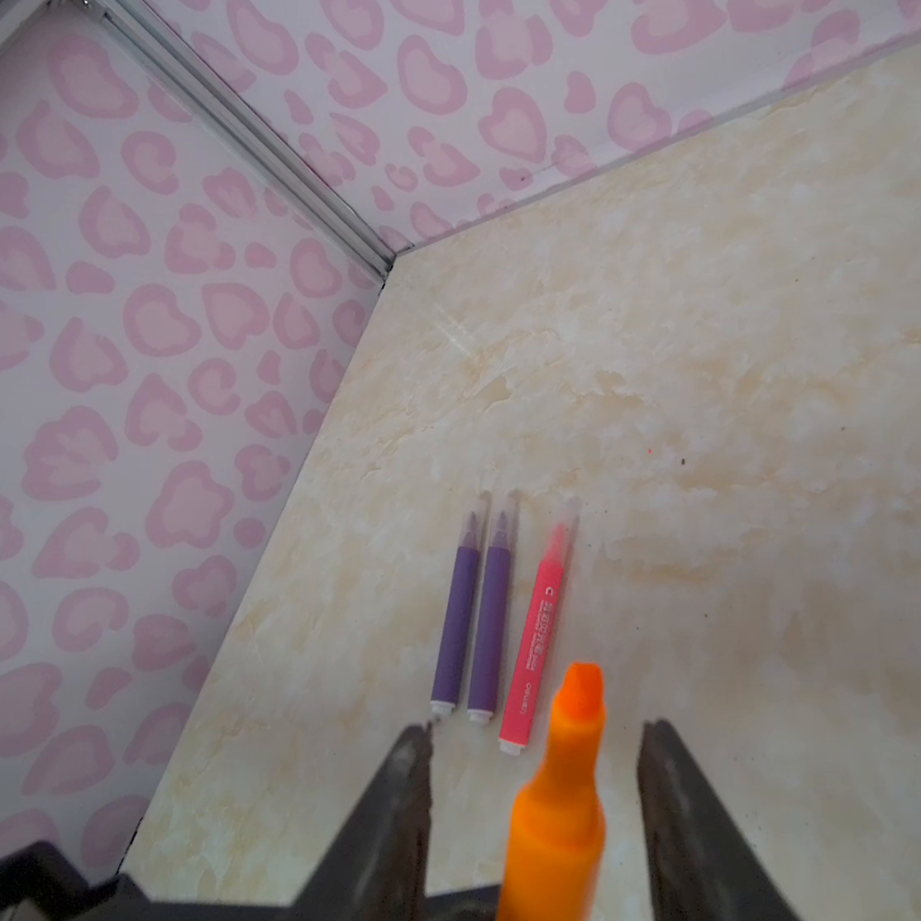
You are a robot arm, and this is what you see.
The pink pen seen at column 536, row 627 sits 22.9 cm from the gripper's fingertips.
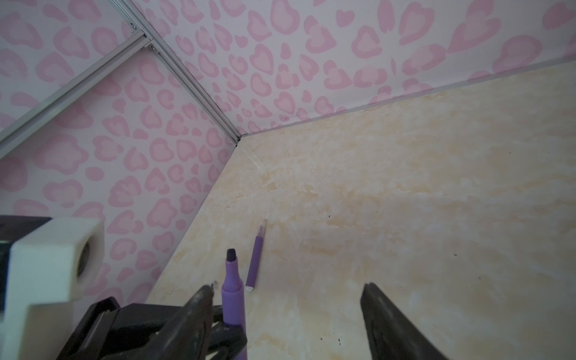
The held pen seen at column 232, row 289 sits 5.3 cm from the gripper's fingertips.
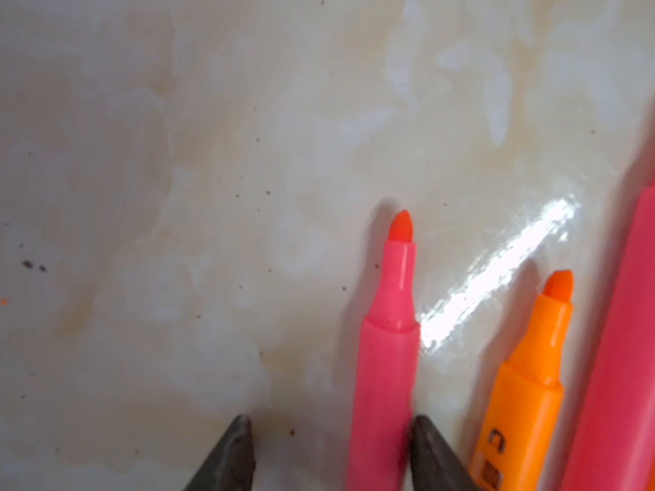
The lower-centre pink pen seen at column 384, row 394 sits 2.2 cm from the gripper's fingertips.
